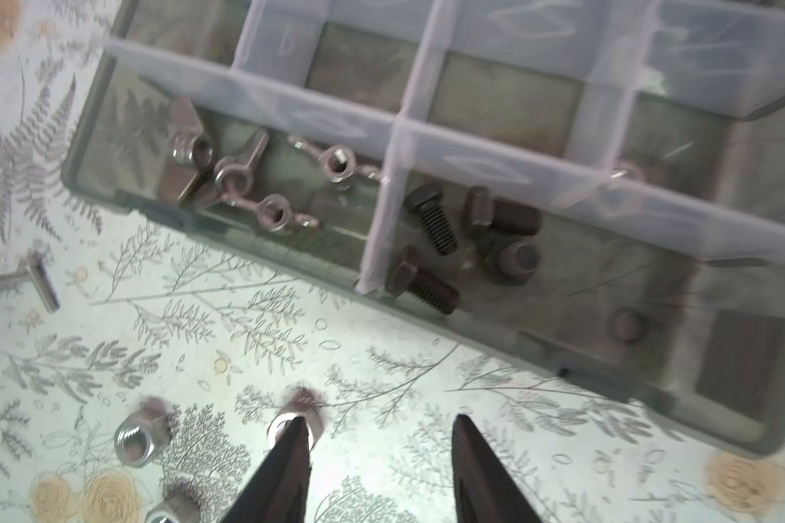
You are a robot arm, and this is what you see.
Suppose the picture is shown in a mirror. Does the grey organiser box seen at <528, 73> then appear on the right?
no
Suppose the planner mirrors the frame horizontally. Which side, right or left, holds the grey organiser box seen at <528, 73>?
left
